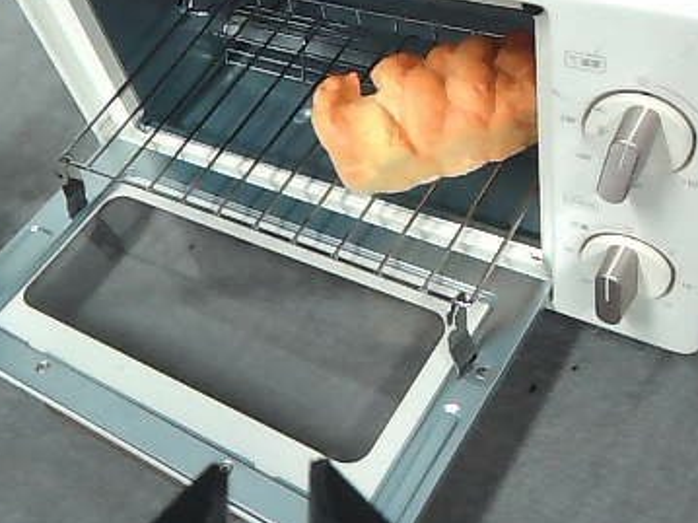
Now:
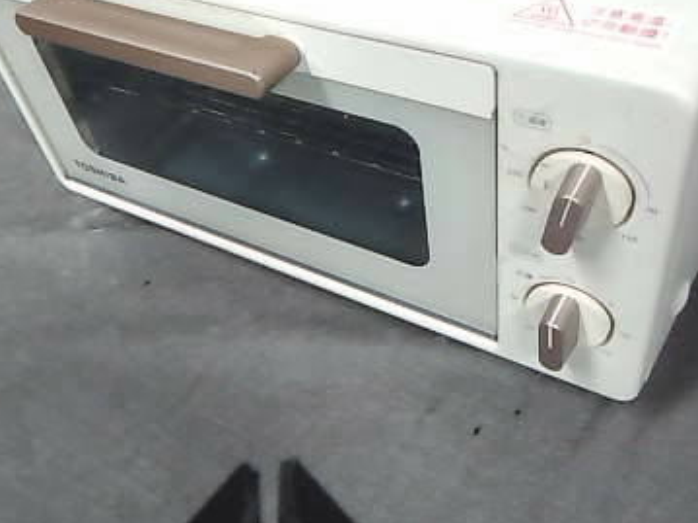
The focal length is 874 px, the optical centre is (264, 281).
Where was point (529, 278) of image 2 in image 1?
[585, 230]
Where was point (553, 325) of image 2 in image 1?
[610, 277]
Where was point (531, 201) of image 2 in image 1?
[586, 148]
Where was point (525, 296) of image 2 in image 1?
[581, 248]
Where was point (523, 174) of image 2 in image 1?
[577, 119]
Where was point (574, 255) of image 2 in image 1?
[632, 203]
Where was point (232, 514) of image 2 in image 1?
on the gripper
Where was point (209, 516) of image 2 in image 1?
on the gripper
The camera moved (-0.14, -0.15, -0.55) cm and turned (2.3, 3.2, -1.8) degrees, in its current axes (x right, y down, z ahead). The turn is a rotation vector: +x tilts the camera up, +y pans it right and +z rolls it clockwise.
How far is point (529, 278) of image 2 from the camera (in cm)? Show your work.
In image 1: (585, 230)
Lens distortion: small
With the camera's turn undone = (585, 230) rotated by (-2.3, -3.2, 1.8) degrees = (531, 275)
Parallax in y = 275 - 278 = -3 px, too small to triangulate
Depth by eye ≈ 36.5 cm
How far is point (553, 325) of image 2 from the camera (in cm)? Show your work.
In image 1: (610, 277)
Lens distortion: small
With the camera's turn undone = (610, 277) rotated by (-2.3, -3.2, 1.8) degrees = (554, 322)
Parallax in y = 322 - 325 = -3 px, too small to triangulate
Depth by eye ≈ 35.0 cm
